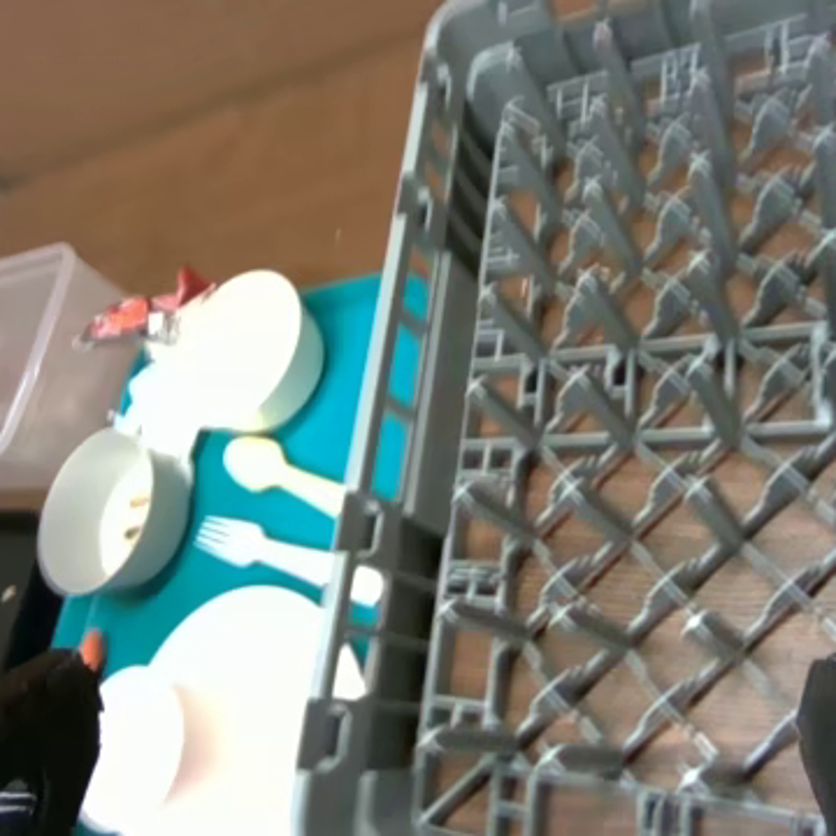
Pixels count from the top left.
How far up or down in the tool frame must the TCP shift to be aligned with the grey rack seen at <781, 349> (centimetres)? down 5.6 centimetres
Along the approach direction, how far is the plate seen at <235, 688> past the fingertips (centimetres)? approx. 27.7 centimetres
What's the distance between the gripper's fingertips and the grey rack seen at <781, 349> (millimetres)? approx. 336 millimetres
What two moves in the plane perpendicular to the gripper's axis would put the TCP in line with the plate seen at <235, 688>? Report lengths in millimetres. left 133 millimetres; down 273 millimetres
